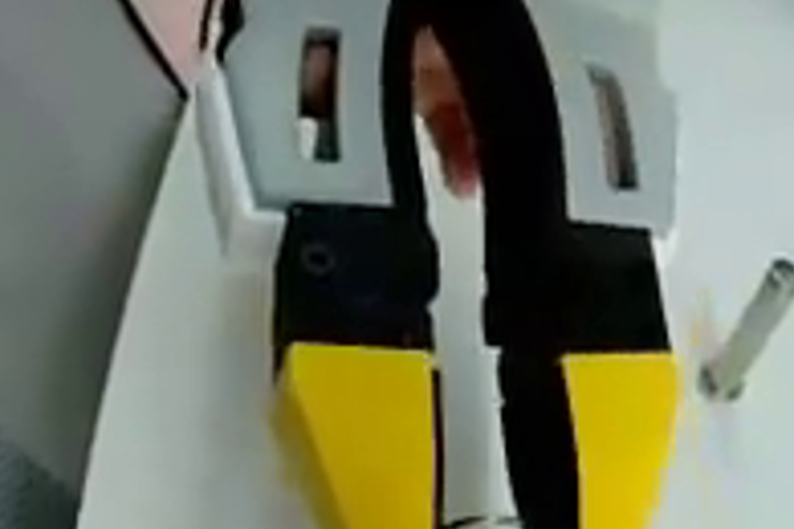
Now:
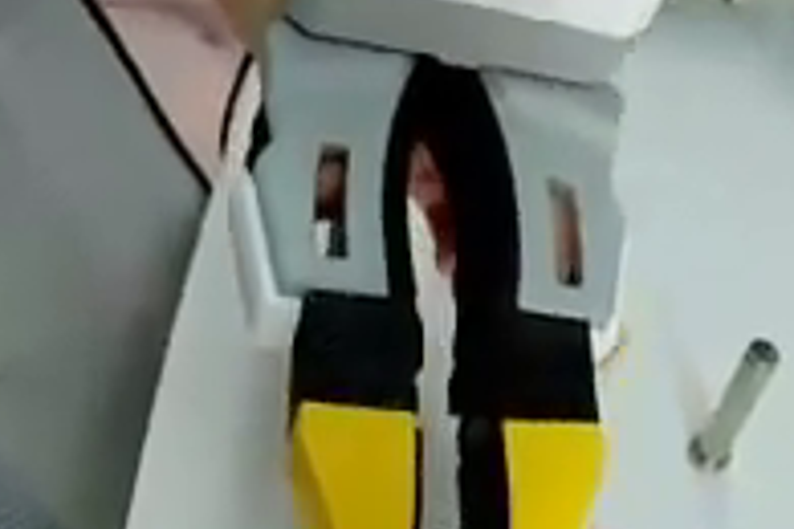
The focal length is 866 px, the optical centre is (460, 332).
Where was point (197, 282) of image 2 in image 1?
[167, 200]
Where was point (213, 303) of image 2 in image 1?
[183, 221]
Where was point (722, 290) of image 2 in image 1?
[738, 209]
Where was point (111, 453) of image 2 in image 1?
[84, 378]
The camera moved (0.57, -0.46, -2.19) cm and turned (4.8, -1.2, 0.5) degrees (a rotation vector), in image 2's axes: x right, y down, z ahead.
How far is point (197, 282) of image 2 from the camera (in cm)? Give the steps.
Same point in image 1: (167, 200)
Lens distortion: too large to triangulate
Estimated depth ≈ 33.9 cm
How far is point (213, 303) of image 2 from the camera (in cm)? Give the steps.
Same point in image 1: (183, 221)
Lens distortion: too large to triangulate
Estimated depth ≈ 33.2 cm
